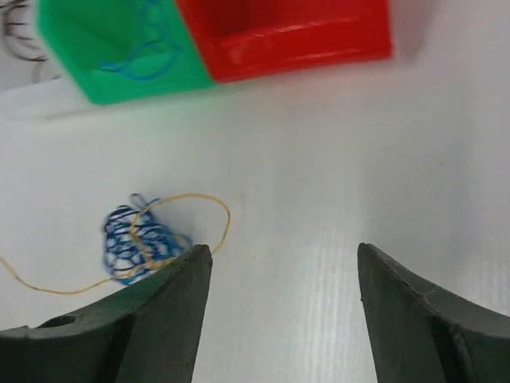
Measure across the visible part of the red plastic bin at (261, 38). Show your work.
Real span ≈ 11.9 cm
Opposite edges: (195, 41), (390, 41)
Span in pixels = 390 − 195 = 195 px
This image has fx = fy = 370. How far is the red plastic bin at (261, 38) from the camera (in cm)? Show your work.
Distance from the camera = focal length × real span / span in pixels = 370 × 11.9 / 195 = 22.6 cm
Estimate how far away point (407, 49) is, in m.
0.23
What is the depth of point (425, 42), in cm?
22.6
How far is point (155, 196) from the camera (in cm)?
30.9
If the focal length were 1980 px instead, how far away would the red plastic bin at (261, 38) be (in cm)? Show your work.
Distance from the camera = focal length × real span / span in pixels = 1980 × 11.9 / 195 = 120.8 cm
